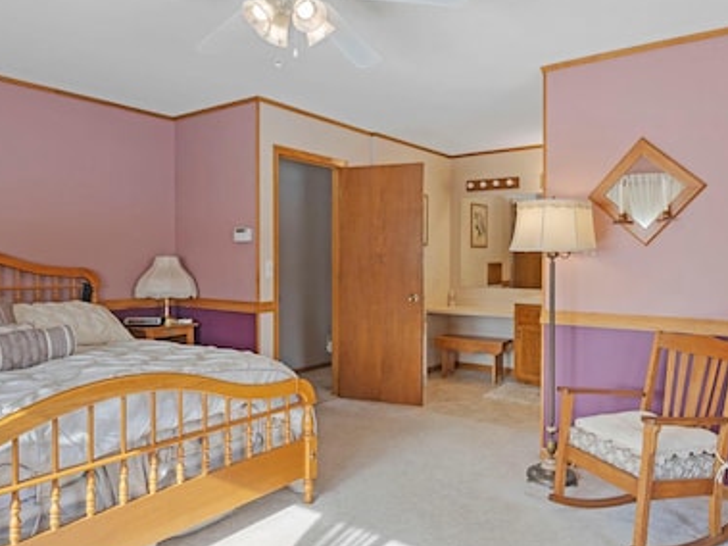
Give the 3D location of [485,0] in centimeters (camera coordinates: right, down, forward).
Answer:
(55, -123, 261)

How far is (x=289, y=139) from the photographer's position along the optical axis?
4512mm

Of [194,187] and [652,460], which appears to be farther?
[194,187]

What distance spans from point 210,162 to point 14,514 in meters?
3.21

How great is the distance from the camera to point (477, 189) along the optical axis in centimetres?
611

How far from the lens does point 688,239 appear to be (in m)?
2.99

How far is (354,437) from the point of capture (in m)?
3.85

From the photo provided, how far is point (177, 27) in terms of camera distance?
3.00 m

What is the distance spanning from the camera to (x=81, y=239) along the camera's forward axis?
4267 millimetres

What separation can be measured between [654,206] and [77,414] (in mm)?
2913

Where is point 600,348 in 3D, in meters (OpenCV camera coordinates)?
(1.37, 0.44, 3.30)

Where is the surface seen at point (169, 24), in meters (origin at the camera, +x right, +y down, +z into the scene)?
(-0.97, -1.25, 2.95)

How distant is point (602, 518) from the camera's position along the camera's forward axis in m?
2.61

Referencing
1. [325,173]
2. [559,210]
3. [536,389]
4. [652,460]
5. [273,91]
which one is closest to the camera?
[652,460]

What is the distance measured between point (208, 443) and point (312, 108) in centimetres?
287

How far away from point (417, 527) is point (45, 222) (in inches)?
127

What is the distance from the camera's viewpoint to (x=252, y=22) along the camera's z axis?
216 centimetres

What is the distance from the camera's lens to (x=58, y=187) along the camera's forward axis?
13.6 ft

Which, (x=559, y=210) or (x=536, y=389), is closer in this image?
(x=559, y=210)

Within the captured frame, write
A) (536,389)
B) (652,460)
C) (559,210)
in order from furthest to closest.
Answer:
(536,389)
(559,210)
(652,460)

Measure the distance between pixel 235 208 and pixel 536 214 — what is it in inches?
93.0

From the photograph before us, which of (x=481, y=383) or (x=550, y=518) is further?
(x=481, y=383)

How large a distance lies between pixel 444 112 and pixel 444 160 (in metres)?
1.67
